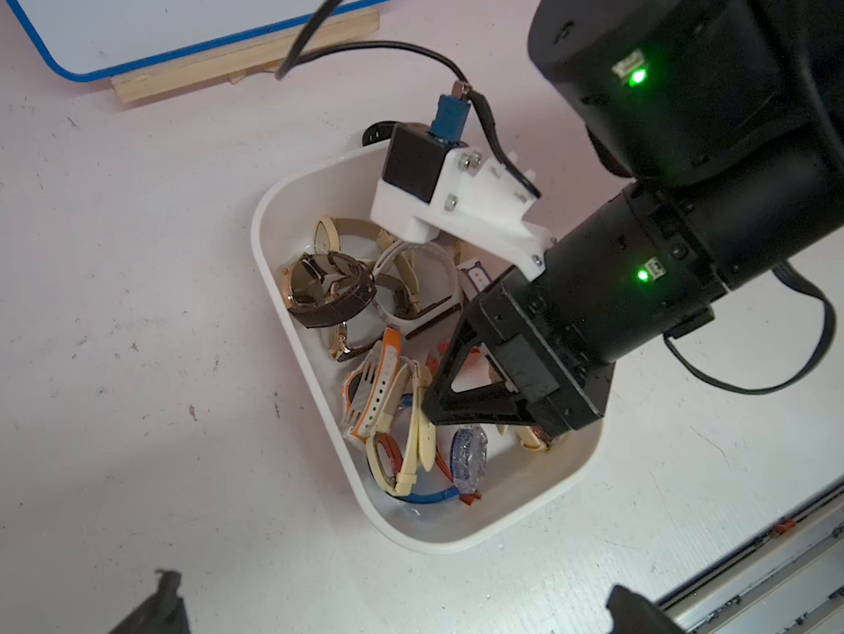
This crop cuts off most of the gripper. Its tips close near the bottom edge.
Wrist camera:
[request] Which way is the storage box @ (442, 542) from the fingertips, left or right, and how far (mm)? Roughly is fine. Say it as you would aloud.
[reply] right: twenty-seven millimetres
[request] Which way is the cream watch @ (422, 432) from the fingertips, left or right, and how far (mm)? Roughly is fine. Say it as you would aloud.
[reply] right: eighteen millimetres
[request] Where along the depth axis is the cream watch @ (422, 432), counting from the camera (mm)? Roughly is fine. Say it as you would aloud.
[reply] two hundred seventy-three millimetres
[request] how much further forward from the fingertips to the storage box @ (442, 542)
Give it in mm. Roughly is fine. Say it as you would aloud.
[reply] one hundred fourteen millimetres
